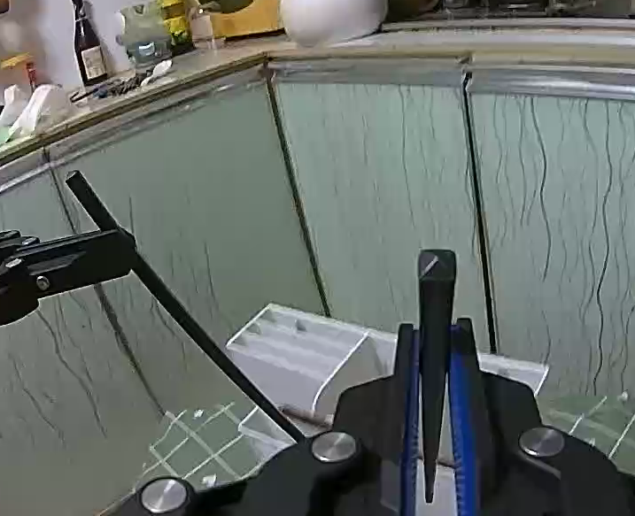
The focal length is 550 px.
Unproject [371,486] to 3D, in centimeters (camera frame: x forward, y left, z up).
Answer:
(7.6, -0.7, -3.4)

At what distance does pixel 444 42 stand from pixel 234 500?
70.3 centimetres

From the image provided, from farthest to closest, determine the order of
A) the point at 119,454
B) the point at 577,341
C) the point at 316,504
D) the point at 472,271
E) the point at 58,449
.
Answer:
the point at 119,454
the point at 58,449
the point at 472,271
the point at 577,341
the point at 316,504

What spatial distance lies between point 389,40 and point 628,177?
41.9 centimetres

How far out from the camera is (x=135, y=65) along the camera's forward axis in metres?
1.336

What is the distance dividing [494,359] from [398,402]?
0.915 feet

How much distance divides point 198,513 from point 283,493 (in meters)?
0.014

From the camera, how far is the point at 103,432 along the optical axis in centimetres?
94.9

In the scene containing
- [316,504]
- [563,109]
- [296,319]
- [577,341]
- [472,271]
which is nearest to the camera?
[316,504]

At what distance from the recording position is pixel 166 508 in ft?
0.231

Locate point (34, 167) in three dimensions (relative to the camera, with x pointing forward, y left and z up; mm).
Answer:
(773, 456, 129)

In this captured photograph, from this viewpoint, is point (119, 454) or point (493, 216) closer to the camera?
point (493, 216)

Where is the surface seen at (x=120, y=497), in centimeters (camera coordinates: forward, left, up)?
(99.6, 42.5, -49.1)

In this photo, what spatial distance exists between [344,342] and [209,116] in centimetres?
66.3

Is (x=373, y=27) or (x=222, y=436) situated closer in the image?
(x=222, y=436)

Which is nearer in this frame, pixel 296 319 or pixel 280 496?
pixel 280 496

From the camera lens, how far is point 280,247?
1.130m

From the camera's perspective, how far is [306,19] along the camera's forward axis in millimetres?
842

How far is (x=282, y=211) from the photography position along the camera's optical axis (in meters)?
1.110

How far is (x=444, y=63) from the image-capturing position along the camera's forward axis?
68.1cm

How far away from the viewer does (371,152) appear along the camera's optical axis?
87.9 centimetres

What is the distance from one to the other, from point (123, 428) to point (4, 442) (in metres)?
0.244

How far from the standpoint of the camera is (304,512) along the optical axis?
69 millimetres
